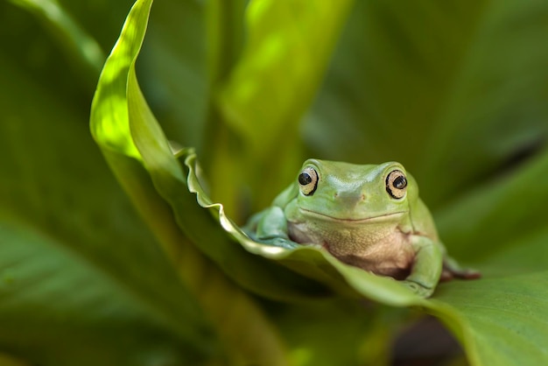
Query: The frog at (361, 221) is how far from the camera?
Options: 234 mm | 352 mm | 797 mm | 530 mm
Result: 234 mm
